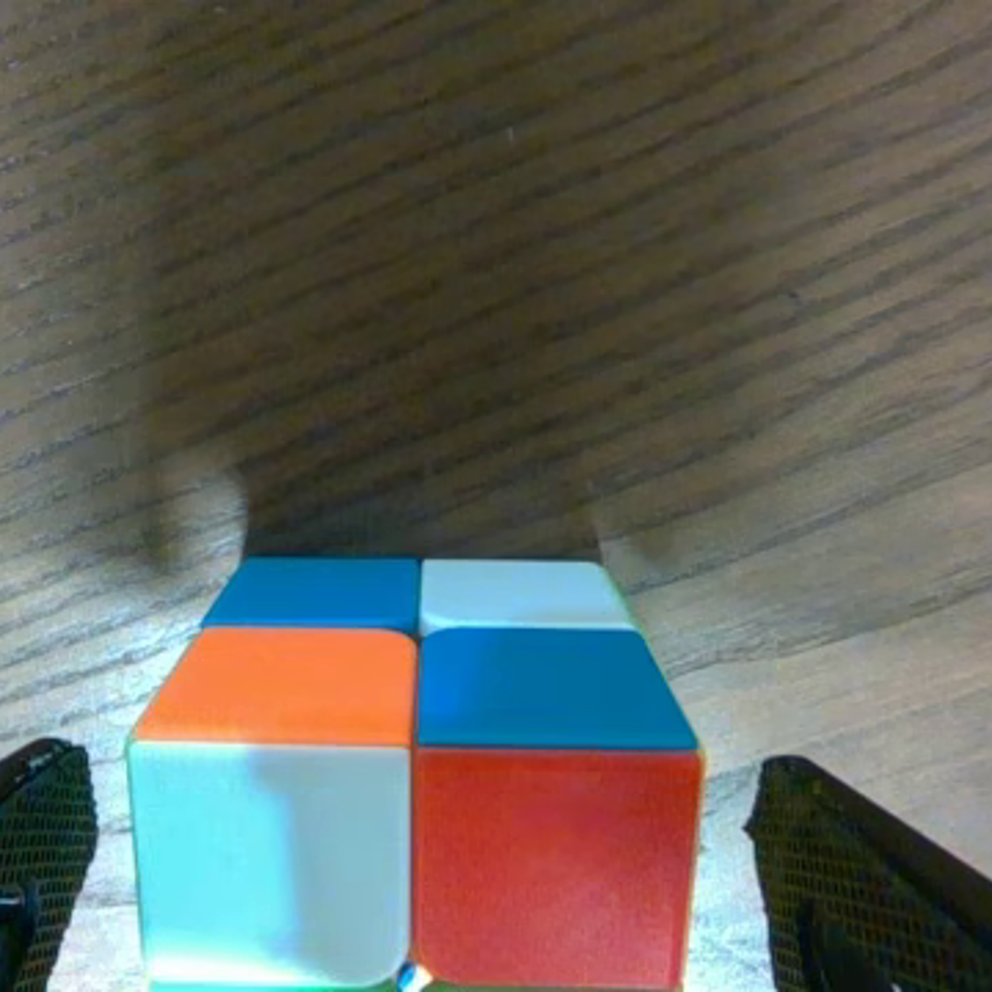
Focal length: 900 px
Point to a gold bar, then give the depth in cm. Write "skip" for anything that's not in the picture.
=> skip
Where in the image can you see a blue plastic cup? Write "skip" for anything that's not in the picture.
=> skip
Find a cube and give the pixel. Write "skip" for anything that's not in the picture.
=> [411, 786]
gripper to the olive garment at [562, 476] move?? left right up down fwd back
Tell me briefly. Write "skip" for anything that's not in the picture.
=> skip
